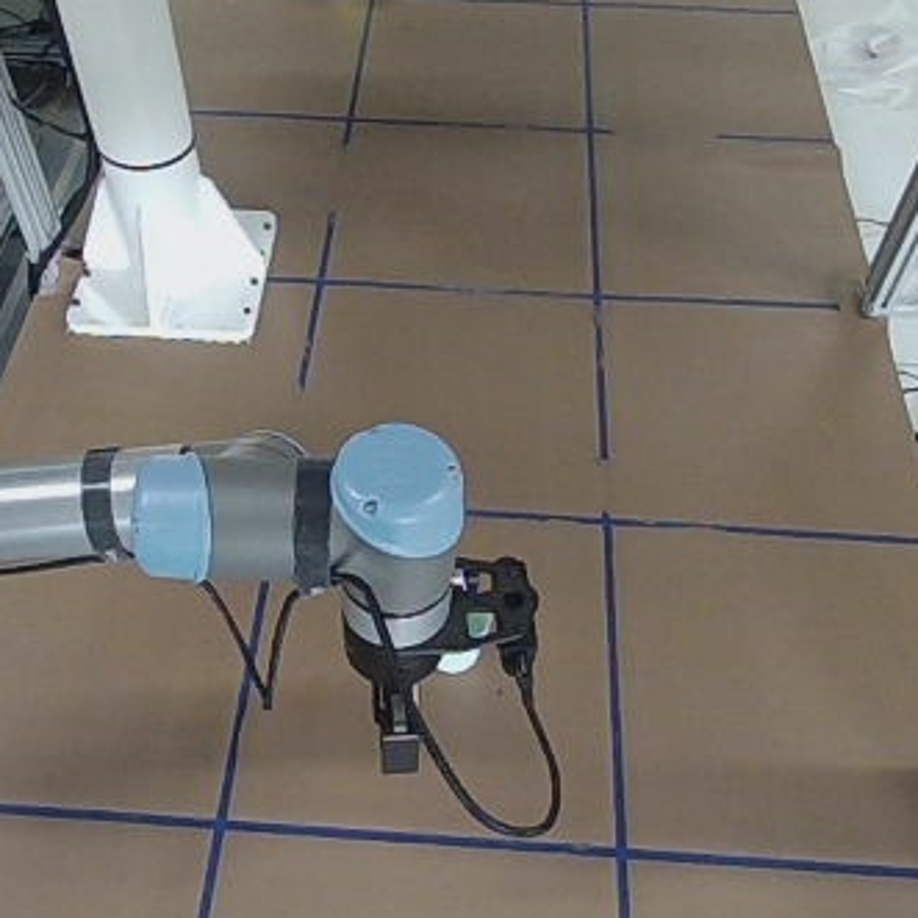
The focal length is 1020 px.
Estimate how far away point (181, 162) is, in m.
1.286
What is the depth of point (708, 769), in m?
1.058
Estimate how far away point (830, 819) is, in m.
1.029
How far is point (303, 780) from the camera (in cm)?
105.2
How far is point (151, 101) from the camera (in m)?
1.203
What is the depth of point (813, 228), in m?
1.561
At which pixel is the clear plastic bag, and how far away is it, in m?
(875, 59), 1.960 m
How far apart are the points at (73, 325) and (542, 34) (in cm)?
105.0
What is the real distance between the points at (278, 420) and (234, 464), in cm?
74.3
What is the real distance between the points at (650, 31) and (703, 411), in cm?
93.3
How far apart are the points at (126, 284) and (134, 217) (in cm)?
13.9
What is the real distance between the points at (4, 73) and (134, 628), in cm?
69.8
